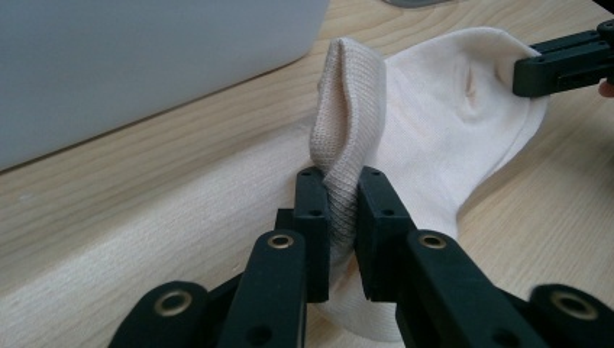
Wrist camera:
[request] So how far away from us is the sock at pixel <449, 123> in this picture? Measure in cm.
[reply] ~16.7cm
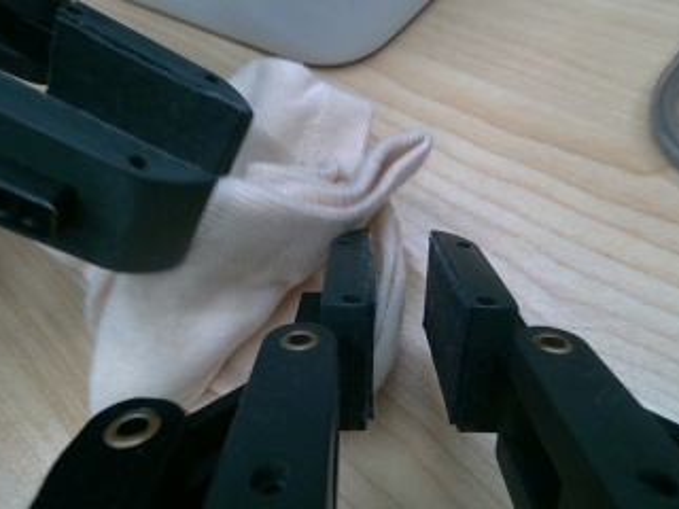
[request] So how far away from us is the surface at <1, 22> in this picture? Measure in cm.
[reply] ~9.8cm
